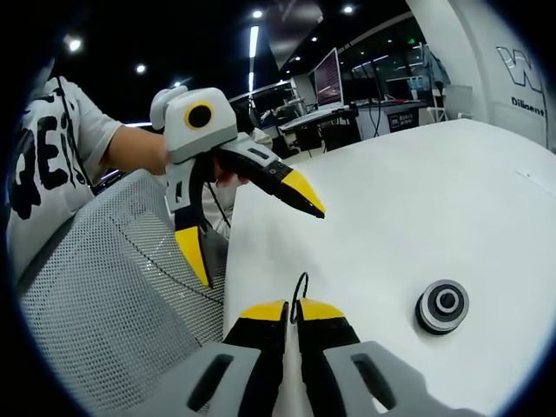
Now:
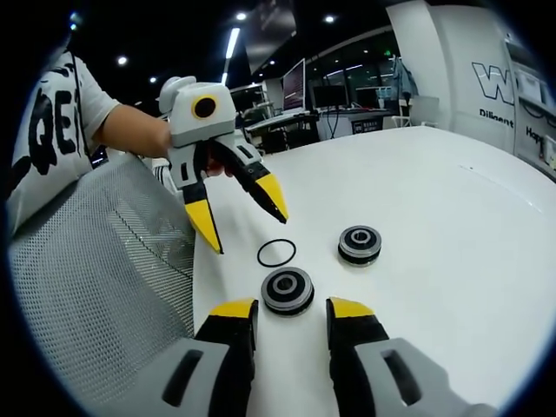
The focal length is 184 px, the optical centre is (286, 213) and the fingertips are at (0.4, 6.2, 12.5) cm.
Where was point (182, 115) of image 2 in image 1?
[176, 128]
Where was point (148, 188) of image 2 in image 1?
[161, 208]
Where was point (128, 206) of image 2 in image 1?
[140, 231]
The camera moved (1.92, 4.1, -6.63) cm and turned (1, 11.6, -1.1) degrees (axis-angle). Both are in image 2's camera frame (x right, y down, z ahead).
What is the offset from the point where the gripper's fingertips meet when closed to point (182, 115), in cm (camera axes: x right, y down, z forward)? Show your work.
In image 1: (176, 128)
Lens distortion: too large to triangulate
Depth by eye ≈ 14.1 cm
Right of the camera ≈ -10.2 cm
Down from the camera ≈ -9.6 cm
From the fingertips = (right, down, depth) − fingertips = (-10.2, -9.6, 14.1) − (0.4, 6.2, 12.5) = (-10.6, -15.8, 1.6) cm
Between the fingers? no
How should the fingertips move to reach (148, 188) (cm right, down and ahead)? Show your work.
In image 1: (161, 208)
Lens distortion: too large to triangulate
Depth by eye ≈ 22.7 cm
Right of the camera ≈ -21.7 cm
Down from the camera ≈ -3.9 cm
From the fingertips = (right, down, depth) − fingertips = (-21.7, -3.9, 22.7) − (0.4, 6.2, 12.5) = (-22.1, -10.1, 10.2) cm
Between the fingers? no
